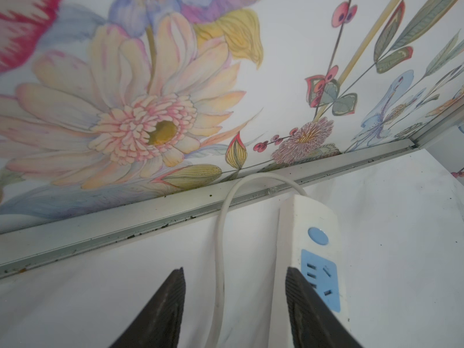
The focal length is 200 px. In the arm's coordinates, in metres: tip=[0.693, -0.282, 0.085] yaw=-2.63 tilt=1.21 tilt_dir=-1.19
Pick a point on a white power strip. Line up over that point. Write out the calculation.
White power strip: at (308, 242)
Going straight down, the gripper lands at: (207, 302)
Error right in the picture ≈ 0.074 m
Error up in the picture ≈ 0.039 m
Picture right, in the arm's axes = (cos(yaw), sin(yaw)) = (cos(-2.63), sin(-2.63)) = (-0.872, -0.490)
Picture up, in the arm's axes = (-sin(yaw), cos(yaw)) = (0.490, -0.872)
Move = error right * picture right + error up * picture up = 0.074 * (-0.872, -0.490) + 0.039 * (0.490, -0.872) = (-0.045, -0.070) m
New position = tip + move = (0.693, -0.282) + (-0.045, -0.070) = (0.648, -0.352) m
Distance to move = sqrt((-0.045)^2 + (-0.070)^2) = 0.083 m
Lined up to begin with (within 0.02 m)? 0.083 >= 0.02, so no
